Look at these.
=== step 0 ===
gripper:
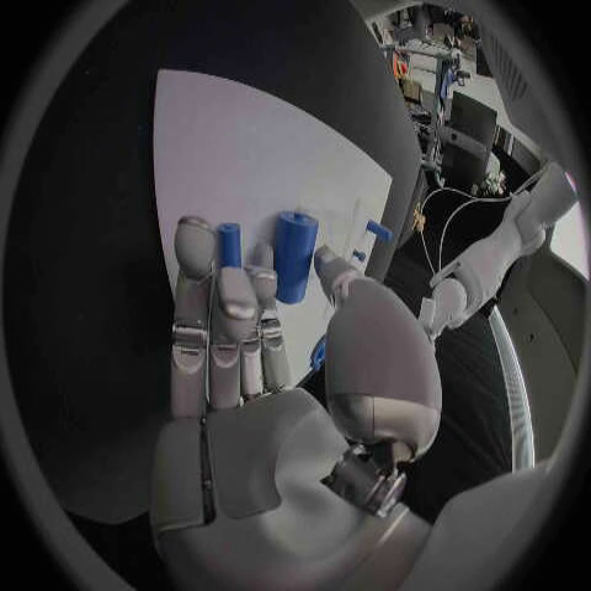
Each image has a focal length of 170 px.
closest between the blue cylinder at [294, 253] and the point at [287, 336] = The blue cylinder at [294, 253]
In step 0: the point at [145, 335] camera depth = 91 millimeters
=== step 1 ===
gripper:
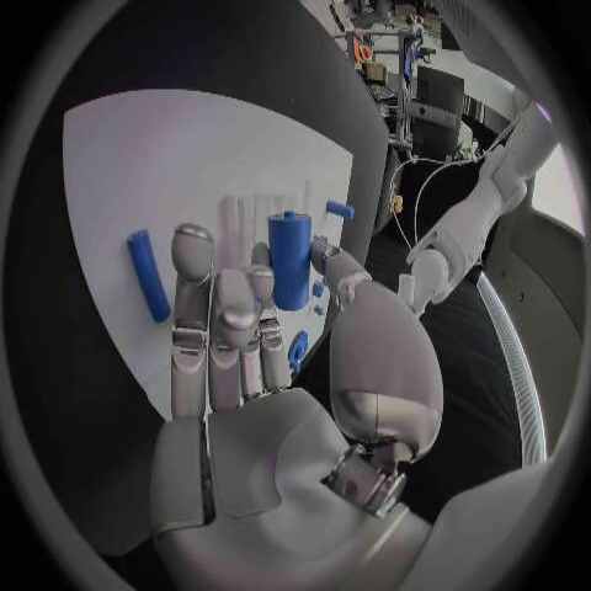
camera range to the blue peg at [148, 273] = 78 millimeters
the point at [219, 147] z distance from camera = 101 millimeters
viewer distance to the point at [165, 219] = 91 millimeters
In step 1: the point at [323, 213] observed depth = 247 millimeters
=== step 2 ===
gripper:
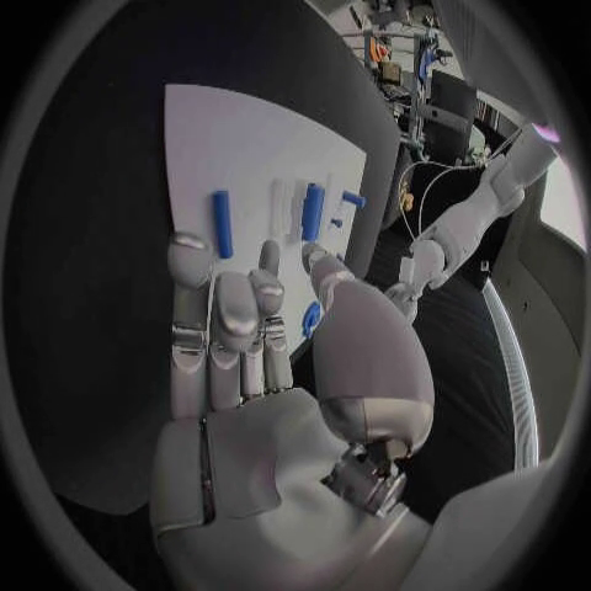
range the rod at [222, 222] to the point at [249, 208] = 44 millimeters
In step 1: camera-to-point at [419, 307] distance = 275 millimeters
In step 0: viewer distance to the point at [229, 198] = 98 millimeters
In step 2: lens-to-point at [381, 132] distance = 328 millimeters
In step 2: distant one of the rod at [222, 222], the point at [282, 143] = The point at [282, 143]
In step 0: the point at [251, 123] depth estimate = 83 millimeters
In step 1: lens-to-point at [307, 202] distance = 206 millimeters
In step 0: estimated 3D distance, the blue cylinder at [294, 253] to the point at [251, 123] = 81 millimeters
